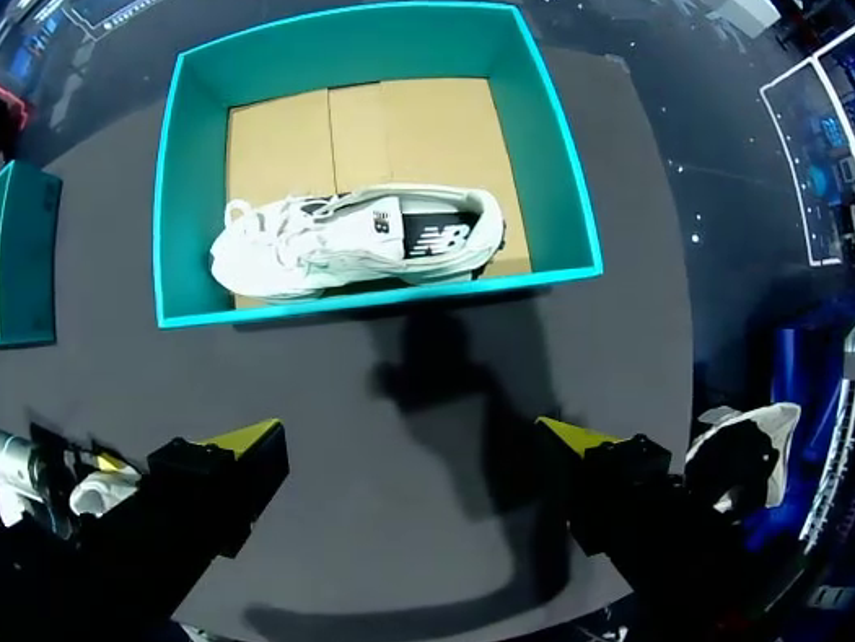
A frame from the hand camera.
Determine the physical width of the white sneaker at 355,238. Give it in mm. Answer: 78 millimetres
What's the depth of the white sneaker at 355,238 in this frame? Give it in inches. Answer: 10.8 inches
